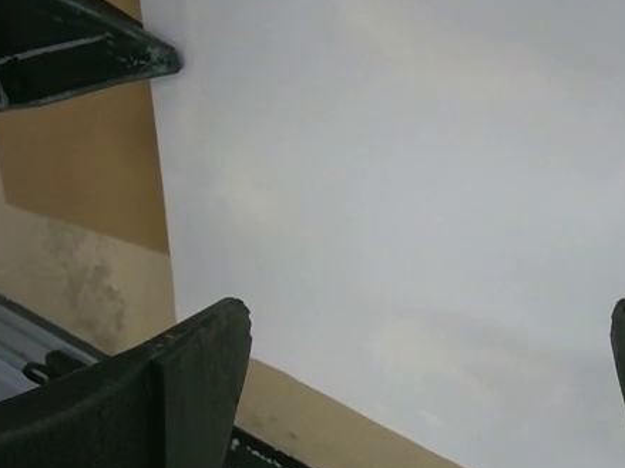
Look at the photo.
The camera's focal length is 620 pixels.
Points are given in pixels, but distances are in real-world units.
- point (231, 424) distance from point (484, 290): 18.9 centimetres
- camera depth of point (316, 2): 32.8 centimetres
- viewer distance to point (403, 83): 30.5 centimetres
- front-most of point (615, 141), point (484, 290): point (615, 141)
- point (305, 325) observed depth: 39.4 centimetres
- point (598, 12)-point (231, 424) closer to camera: point (231, 424)
